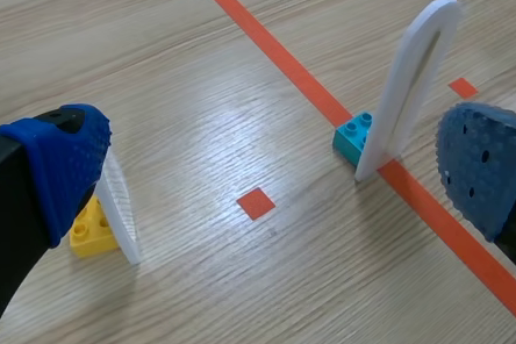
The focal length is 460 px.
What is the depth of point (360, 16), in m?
0.46
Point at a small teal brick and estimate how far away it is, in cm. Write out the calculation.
Position in the image: (351, 136)
Endpoints: (343, 156), (359, 114)
Apparent size = sqrt((359 - 343)**2 + (156 - 114)**2) = 45 px
Real size ~ 3.5 cm
Depth = focal length * real size / apparent size = 460 * 3.5 / 45 = 35.8 cm
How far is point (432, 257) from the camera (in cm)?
29.7
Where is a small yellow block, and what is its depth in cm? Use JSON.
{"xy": [90, 236], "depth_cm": 28.3}
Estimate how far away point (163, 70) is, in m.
0.40
